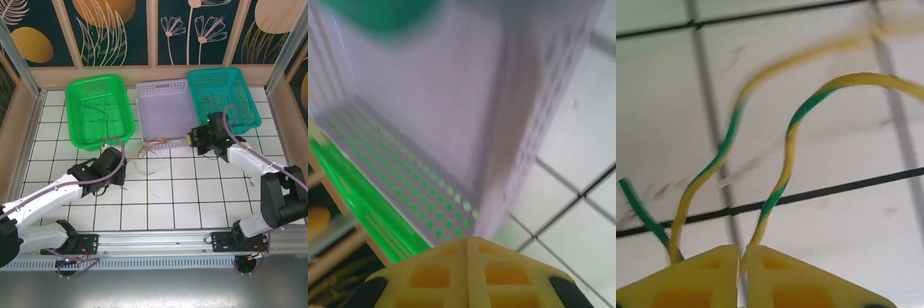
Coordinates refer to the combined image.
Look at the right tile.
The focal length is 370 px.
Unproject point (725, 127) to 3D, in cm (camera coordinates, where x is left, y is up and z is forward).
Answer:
(2.3, 1.4, 19.1)

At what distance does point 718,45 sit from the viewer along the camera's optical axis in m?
0.194

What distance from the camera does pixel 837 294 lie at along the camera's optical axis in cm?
7.1

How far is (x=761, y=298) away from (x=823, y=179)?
0.134 metres

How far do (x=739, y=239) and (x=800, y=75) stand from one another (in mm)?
92

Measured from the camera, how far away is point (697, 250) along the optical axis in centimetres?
18.5

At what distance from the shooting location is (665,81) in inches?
7.39

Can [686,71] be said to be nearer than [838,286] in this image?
No

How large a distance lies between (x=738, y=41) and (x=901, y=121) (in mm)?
98

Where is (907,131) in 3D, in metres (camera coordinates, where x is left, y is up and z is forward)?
(-0.074, 0.013, 0.208)

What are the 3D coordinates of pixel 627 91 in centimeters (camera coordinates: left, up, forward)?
(7.4, 3.2, 18.4)

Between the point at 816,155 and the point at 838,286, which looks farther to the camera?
the point at 816,155

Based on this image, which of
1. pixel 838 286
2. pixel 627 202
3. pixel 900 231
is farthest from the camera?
pixel 900 231

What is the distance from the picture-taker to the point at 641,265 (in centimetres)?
18.0

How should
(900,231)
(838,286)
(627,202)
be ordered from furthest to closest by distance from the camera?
(900,231), (627,202), (838,286)

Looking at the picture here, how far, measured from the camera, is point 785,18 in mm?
201

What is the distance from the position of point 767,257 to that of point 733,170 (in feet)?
0.356

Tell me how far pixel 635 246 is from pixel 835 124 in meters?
0.120

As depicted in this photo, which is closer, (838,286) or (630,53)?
(838,286)

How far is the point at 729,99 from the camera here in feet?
0.632

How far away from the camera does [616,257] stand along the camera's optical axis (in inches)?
7.03

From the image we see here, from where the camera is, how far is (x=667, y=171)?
18.5cm

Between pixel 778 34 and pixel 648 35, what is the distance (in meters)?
0.070
